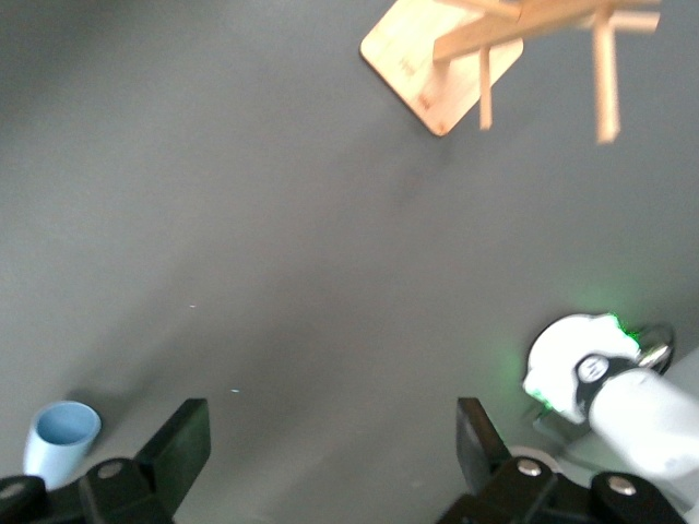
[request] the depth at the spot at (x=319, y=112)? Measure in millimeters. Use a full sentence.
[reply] The spot at (x=319, y=112) is at a depth of 547 millimeters.
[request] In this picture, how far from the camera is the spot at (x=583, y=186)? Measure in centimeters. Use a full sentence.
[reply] From where the picture was taken, the spot at (x=583, y=186) is about 64.0 centimeters away.
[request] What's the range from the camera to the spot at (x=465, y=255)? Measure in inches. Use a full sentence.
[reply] Along the camera's viewing axis, the spot at (x=465, y=255) is 25.5 inches out.
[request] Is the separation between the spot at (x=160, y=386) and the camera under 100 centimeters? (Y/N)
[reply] Y
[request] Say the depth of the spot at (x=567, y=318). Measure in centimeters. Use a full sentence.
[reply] The spot at (x=567, y=318) appears at a camera distance of 70.5 centimeters.
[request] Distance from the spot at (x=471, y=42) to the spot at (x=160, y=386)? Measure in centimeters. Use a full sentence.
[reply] A string stretched from the spot at (x=160, y=386) to the spot at (x=471, y=42) would measure 62.3 centimeters.
